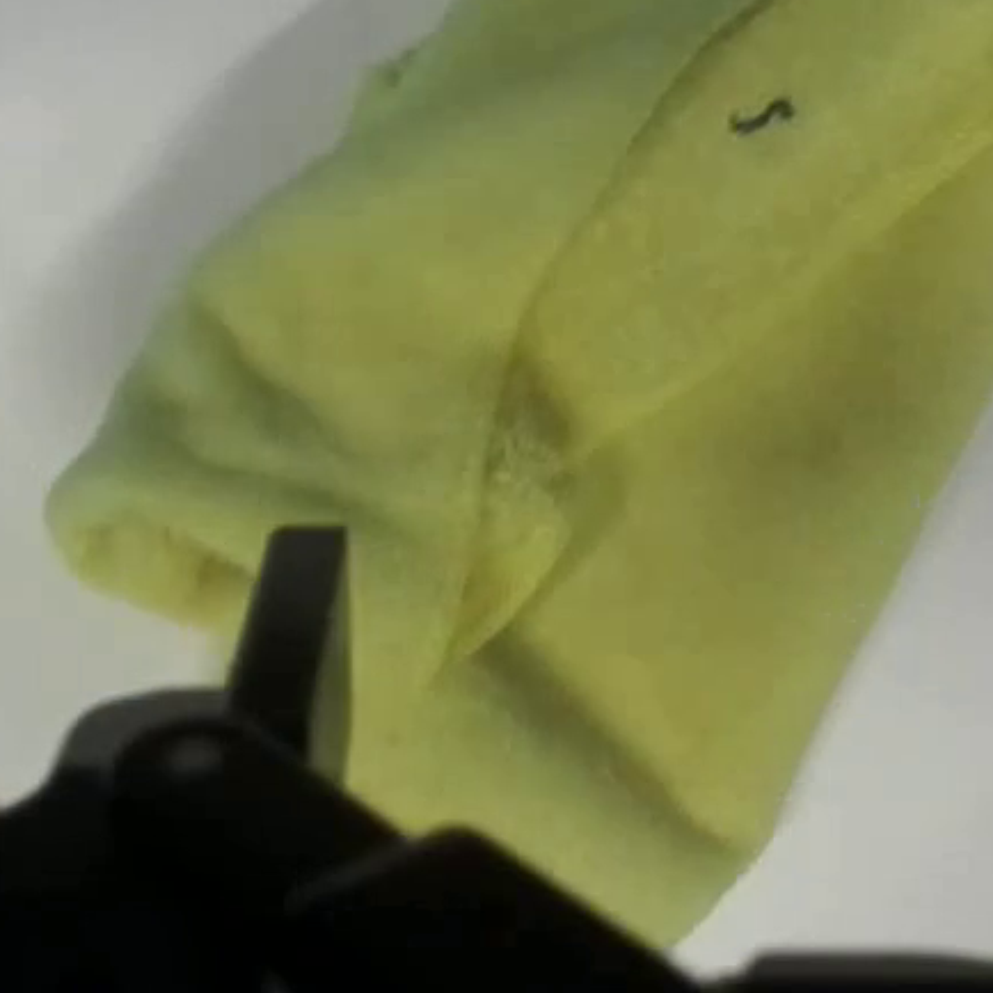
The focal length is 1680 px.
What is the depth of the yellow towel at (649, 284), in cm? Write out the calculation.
Real size: about 12.7 cm
Opposite edges: (377, 71), (932, 505)
Size in the image = sqrt((932 - 377)^2 + (505 - 71)^2) = 705 px
Depth = focal length * real size / size in the image = 1680 * 12.7 / 705 = 30.3 cm
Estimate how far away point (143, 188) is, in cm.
31.2
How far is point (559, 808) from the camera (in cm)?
31.8
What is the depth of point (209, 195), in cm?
31.1
